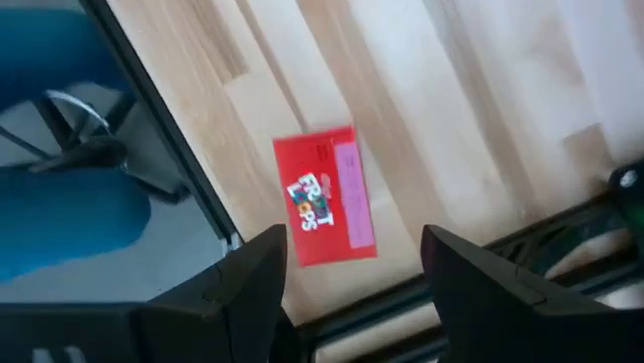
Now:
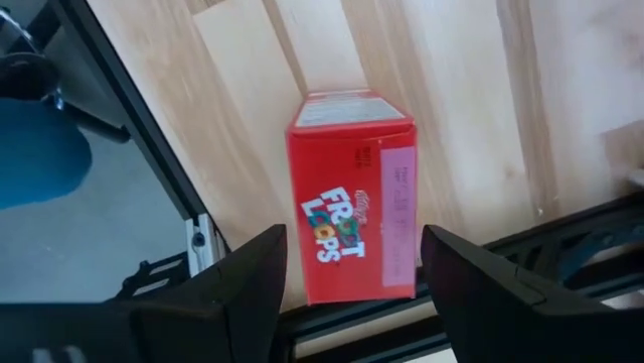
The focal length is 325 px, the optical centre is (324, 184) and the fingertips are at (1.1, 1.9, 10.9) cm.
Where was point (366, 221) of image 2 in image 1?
[331, 197]
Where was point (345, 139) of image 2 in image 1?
[309, 140]
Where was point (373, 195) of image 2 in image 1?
[333, 177]
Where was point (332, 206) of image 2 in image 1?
[307, 187]
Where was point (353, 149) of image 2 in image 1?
[315, 146]
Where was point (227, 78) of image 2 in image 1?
[248, 125]
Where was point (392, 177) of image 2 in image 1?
[344, 163]
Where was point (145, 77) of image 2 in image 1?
[192, 133]
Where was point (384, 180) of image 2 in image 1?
[339, 166]
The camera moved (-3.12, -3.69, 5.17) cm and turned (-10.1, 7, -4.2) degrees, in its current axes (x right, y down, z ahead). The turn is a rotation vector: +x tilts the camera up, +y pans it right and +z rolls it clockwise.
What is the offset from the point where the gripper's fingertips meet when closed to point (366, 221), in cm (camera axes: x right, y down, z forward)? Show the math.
In image 1: (331, 197)
Lens distortion: small
Without the rotation = (331, 197) rotated by (10.1, -7, 4.2) degrees = (292, 138)
Parallax in y = 138 − 221 = -83 px
Pixels from centre = 138 − 184 = -46 px
Depth = (focal length × move down − pixels from centre × move ahead) / parallax = (325 × (-3.69) − (-46) × 5.17) / (-83) = (-1199.25 − (-237.82)) / (-83) = -961.43 / (-83) = 11.6 cm
Right of the camera = (x − centre x) × depth / focal length = (366 − 324) × 11.6 / 325 = 1.5 cm
Down from the camera = (y − centre y) × depth / focal length = (221 − 184) × 11.6 / 325 = 1.3 cm
From the fingertips = (right, down, depth) − fingertips = (1.5, 1.3, 11.6) − (1.1, 1.9, 10.9) = (0.4, -0.6, 0.7) cm
Between the fingers? maybe
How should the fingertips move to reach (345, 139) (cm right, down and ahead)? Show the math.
In image 1: (309, 140)
Lens distortion: small
Without the rotation = (309, 140) rotated by (10.1, -7, 4.2) degrees = (273, 76)
Parallax in x = 273 − 345 = -72 px
Pixels from centre = 273 − 324 = -51 px
Depth = (focal length × move right − pixels from centre × move ahead) / parallax = (325 × (-3.12) − (-51) × 5.17) / (-72) = (-1014 − (-263.67)) / (-72) = -750.33 / (-72) = 10.4 cm
Right of the camera = (x − centre x) × depth / focal length = (345 − 324) × 10.4 / 325 = 0.7 cm
Down from the camera = (y − centre y) × depth / focal length = (139 − 184) × 10.4 / 325 = -1.4 cm
From the fingertips = (right, down, depth) − fingertips = (0.7, -1.4, 10.4) − (1.1, 1.9, 10.9) = (-0.4, -3.3, -0.5) cm
Between the fingers? no
